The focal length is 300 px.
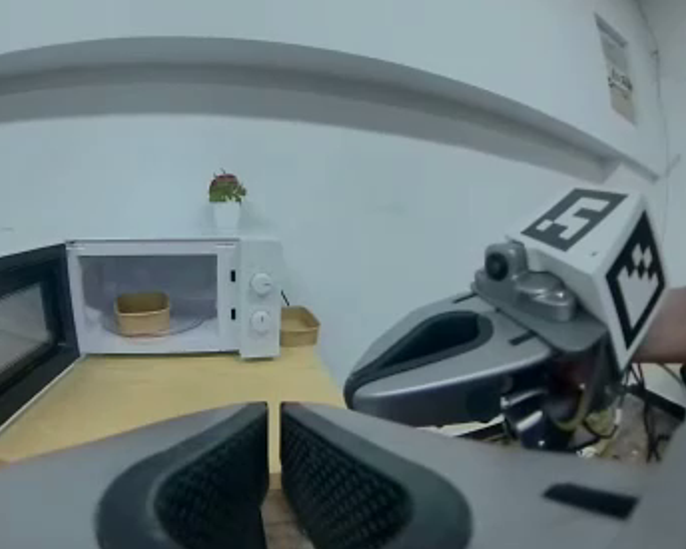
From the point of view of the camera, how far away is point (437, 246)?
1115 millimetres

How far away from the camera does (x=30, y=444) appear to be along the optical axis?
9.50 inches

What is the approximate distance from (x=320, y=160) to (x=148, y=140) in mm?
522

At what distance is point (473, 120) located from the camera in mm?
1078

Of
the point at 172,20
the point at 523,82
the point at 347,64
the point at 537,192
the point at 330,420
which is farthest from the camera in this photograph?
the point at 537,192

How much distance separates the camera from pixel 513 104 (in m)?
0.980

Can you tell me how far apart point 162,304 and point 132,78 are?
674 millimetres

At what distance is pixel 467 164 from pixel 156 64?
3.665ft

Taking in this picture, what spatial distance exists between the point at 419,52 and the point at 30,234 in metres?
1.302

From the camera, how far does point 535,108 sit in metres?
0.991

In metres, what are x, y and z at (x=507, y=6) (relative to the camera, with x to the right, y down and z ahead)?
(0.692, -0.974, 0.876)

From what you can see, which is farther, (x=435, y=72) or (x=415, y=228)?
(x=415, y=228)

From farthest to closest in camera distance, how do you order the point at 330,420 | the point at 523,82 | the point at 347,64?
the point at 523,82 → the point at 347,64 → the point at 330,420

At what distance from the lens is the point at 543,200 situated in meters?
1.299

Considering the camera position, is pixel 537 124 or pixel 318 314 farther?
pixel 537 124

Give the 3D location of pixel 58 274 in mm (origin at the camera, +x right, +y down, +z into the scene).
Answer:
(-496, 11, 384)

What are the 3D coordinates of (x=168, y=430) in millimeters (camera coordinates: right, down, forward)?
(-48, 47, 73)

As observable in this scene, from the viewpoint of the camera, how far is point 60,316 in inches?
15.58

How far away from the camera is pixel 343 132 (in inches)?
35.46

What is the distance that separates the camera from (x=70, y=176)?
24.09 inches

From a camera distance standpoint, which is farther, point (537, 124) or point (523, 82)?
point (537, 124)

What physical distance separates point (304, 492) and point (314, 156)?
35.58 inches

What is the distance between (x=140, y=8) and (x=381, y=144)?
815mm
